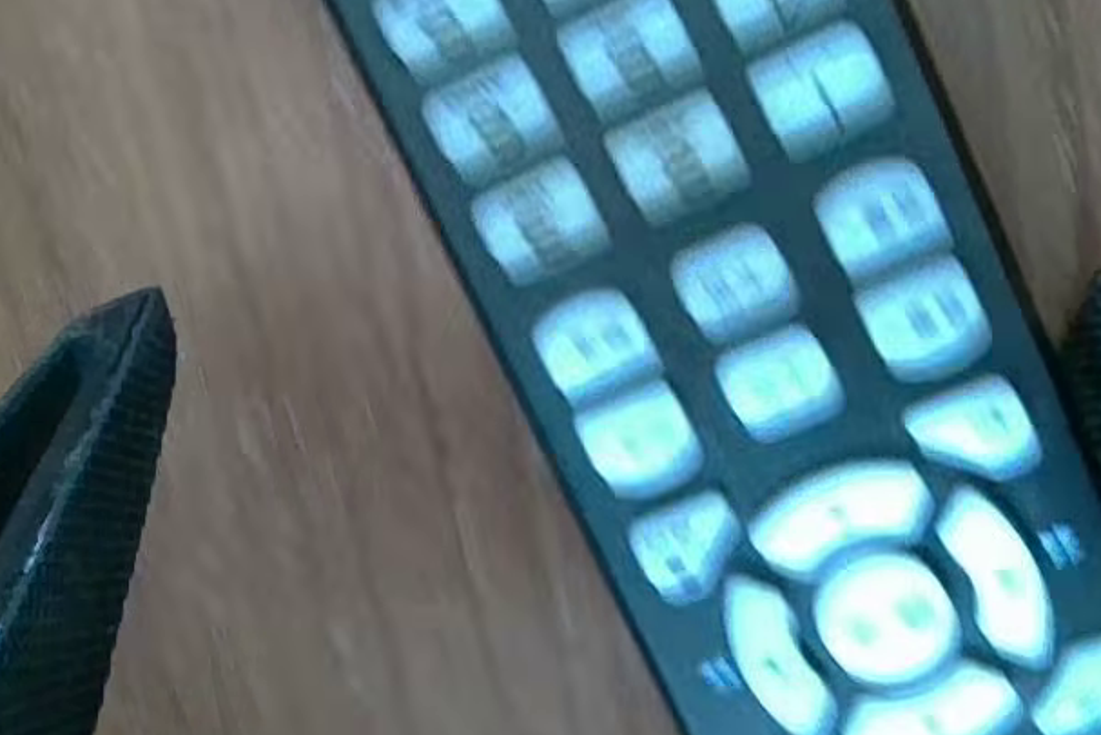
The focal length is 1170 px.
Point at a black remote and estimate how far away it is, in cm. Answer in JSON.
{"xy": [717, 300], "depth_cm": 11.3}
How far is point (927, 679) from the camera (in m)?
0.117
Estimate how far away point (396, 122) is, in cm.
11.5
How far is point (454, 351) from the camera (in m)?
0.140
